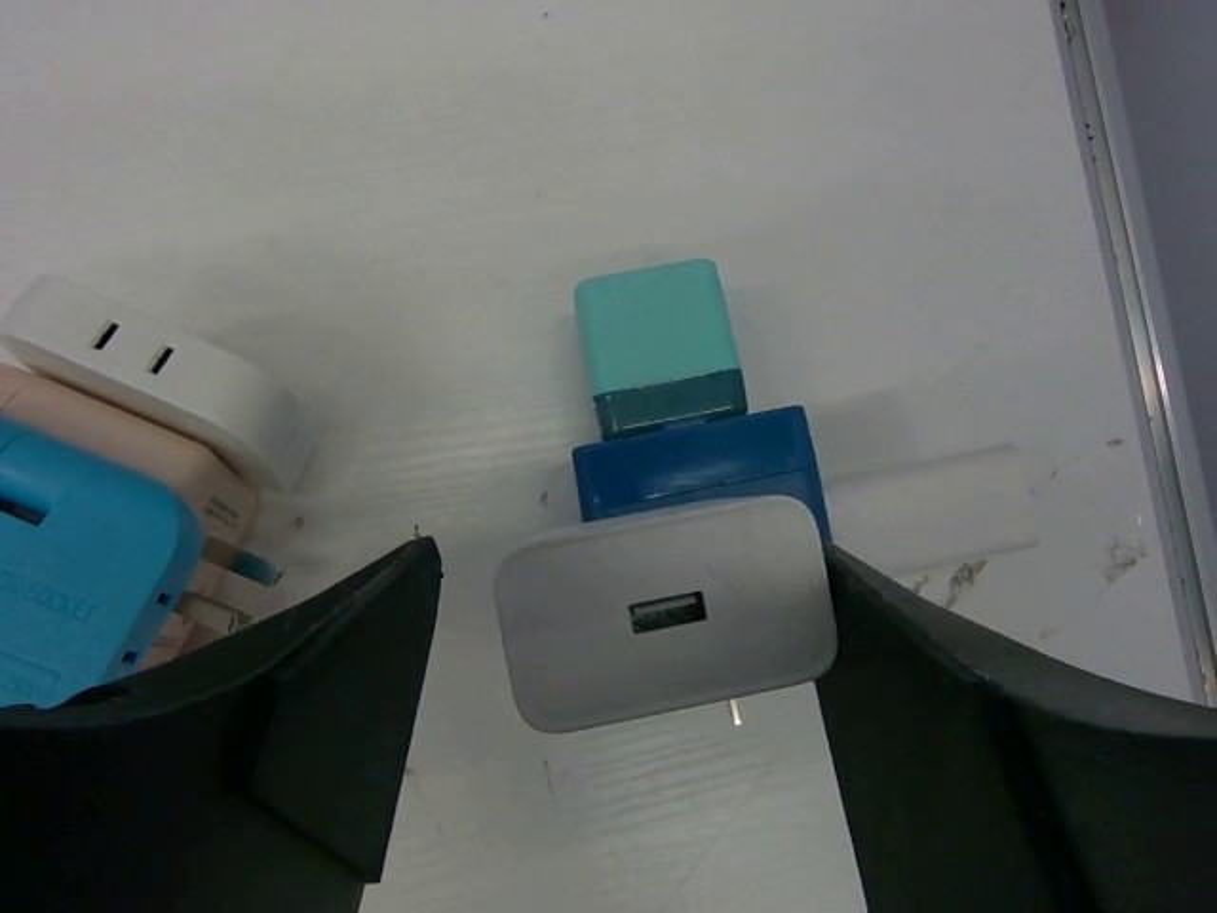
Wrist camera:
The dark blue socket @ column 702, row 463 or the white plug @ column 666, row 613: which one is farther away from the camera?
Farther: the dark blue socket
What is the length of the white plug @ column 666, row 613 at its widest or tallest, whichever is longer, in cm?
It measures roughly 5.4cm.
depth from camera for the teal block @ column 656, row 330
In cm, please.
Looks like 20.0cm.
The white plug @ column 666, row 613: how wide, in cm?
roughly 3.2cm
Range to the spare adapters @ column 96, row 535, in cm?
The camera is 14.5cm from the spare adapters @ column 96, row 535.
the teal block @ column 656, row 330 how wide
In cm, please.
roughly 4.1cm
